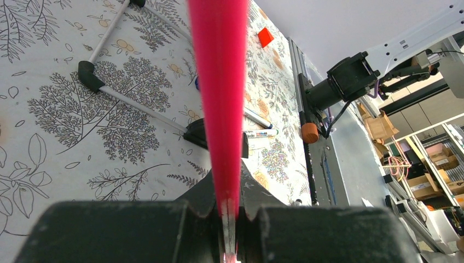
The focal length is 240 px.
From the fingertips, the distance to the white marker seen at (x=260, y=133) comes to 176 mm.
